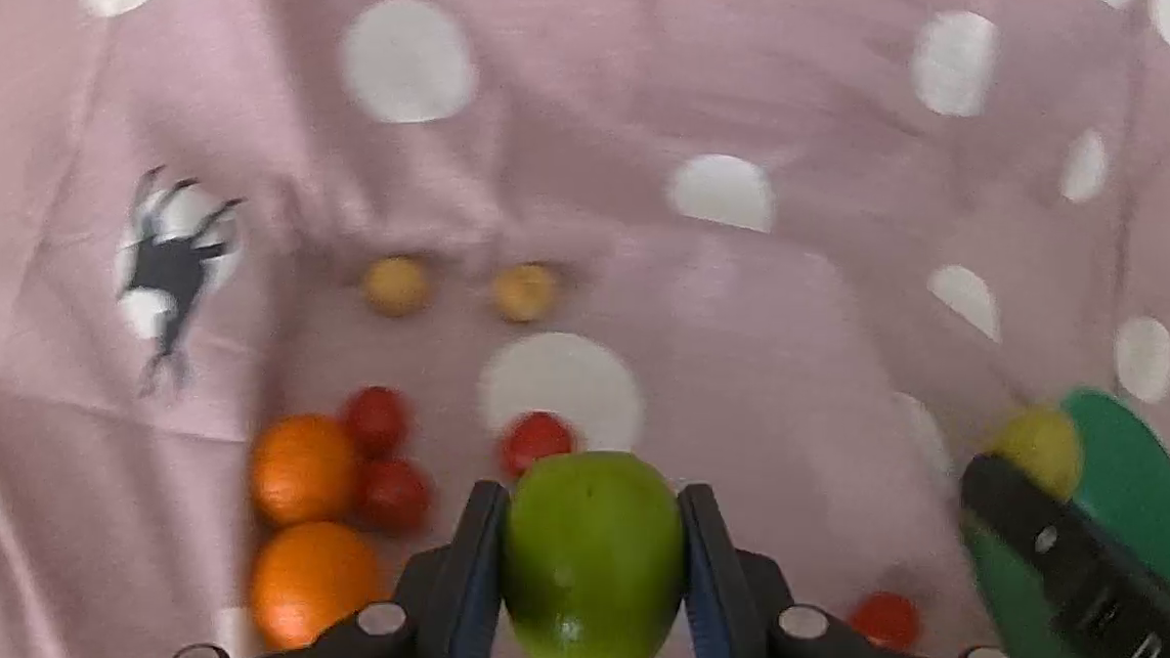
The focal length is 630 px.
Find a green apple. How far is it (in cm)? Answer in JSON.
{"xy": [595, 527], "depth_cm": 10.1}
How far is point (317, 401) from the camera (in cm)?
23.6
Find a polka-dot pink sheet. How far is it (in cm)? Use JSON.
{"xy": [731, 1], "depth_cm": 28.9}
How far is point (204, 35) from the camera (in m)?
0.23
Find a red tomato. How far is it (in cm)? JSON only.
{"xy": [379, 417], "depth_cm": 22.2}
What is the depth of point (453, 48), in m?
0.29
